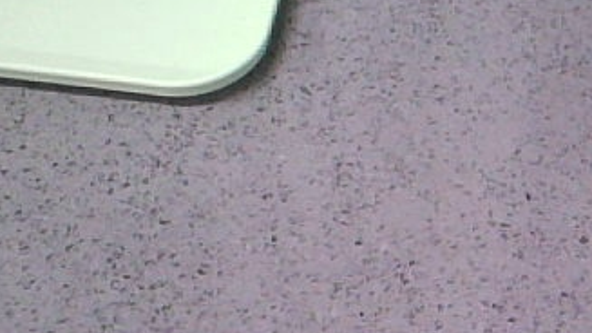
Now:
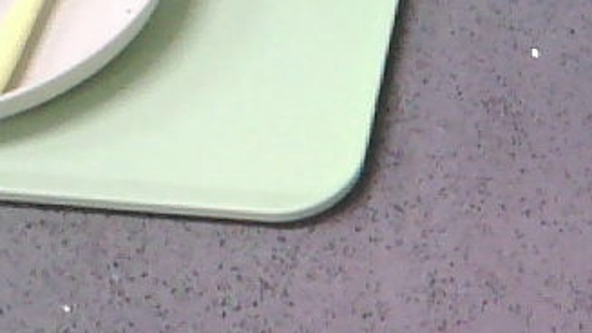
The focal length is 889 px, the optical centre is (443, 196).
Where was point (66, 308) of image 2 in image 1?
out of view
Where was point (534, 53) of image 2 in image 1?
out of view
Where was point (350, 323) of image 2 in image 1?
[248, 203]
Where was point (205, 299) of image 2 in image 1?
[90, 174]
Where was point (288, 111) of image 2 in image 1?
out of view
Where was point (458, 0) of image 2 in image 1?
out of view
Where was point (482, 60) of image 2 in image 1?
out of view
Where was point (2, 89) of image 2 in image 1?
out of view
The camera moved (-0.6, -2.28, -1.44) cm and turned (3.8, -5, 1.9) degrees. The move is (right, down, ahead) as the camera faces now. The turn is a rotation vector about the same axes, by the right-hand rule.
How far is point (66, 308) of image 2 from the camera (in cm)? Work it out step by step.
In image 1: out of view, so can't triangulate
Depth by eye: about 35.1 cm
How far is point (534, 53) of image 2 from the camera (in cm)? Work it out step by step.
In image 1: out of view, so can't triangulate
Depth by eye: about 43.6 cm
